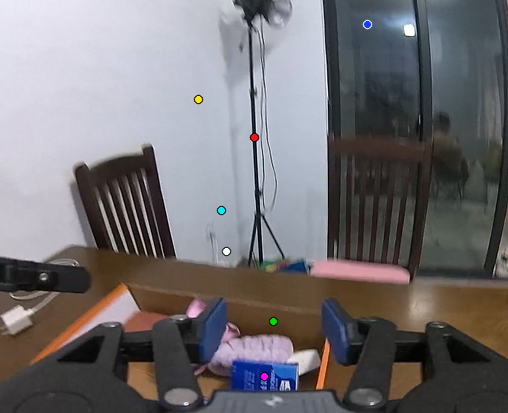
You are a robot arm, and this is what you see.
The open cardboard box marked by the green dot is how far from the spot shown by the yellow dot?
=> Best guess: 1.39 m.
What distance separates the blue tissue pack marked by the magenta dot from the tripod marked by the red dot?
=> Best guess: 1.50 m.
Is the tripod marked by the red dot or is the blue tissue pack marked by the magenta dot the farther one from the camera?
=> It would be the tripod.
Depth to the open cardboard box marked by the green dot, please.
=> Roughly 0.39 m.
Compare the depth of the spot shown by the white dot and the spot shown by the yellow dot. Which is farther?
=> The spot shown by the white dot, I'd say.
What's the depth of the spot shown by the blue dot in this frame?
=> I'd estimate 1.59 m.
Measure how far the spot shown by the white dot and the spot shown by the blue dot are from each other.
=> Straight line: 1.67 m.
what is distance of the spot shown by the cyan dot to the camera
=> Somewhere near 1.85 m.
